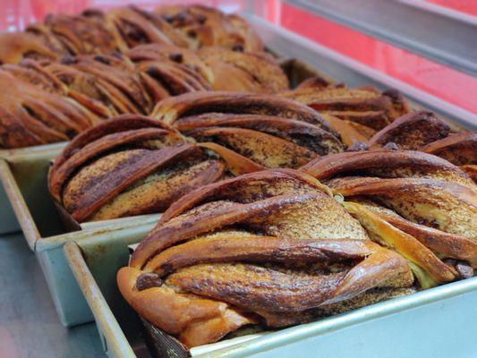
(1) What's the depth of the braided bread loaf @ 257,260 in this frame? Use a full sentence.
Solution: Looking through the camera, the braided bread loaf @ 257,260 is about 41.2cm away.
(2) Q: distance between the braided bread loaf @ 257,260 and pixel 157,141? Use a full sentence.
Solution: The estimated distance from pixel 157,141 to the braided bread loaf @ 257,260 is 14.3cm.
(3) How far off is pixel 50,113 from whoever took this picture? Use a full sentence.
Solution: The estimated depth of pixel 50,113 from the camera is 60.3cm.
(4) What's the z-distance of pixel 157,141 from the camera? Use a full sentence.
Solution: Pixel 157,141 has a depth from the camera of 53.4cm.
(5) Depth estimate for pixel 292,117, please. Use a full sentence.
Solution: Pixel 292,117 sits 53.4cm from the camera.
(6) So how far away from us is pixel 179,185 in this picture? Use a full sentence.
Solution: Relative to the camera, pixel 179,185 sits at a depth of 51.6cm.
